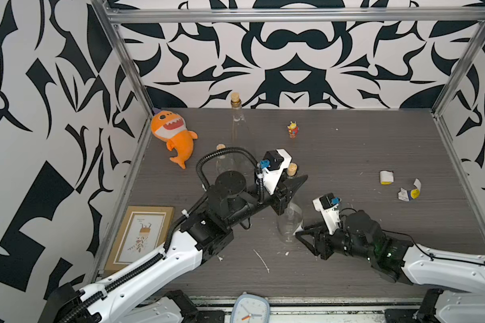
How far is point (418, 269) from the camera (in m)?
0.577
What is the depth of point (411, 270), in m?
0.589
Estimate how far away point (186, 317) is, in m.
0.640
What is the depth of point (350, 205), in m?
0.972
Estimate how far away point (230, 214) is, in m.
0.565
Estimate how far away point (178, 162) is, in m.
1.027
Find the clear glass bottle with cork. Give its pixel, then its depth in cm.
(237, 138), 90.6 cm
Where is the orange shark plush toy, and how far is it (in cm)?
(179, 139), 106.3 cm
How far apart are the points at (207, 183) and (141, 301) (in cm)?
20.8
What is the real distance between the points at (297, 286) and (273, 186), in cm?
37.0
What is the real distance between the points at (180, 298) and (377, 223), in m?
0.463
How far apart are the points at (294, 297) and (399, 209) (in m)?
0.424
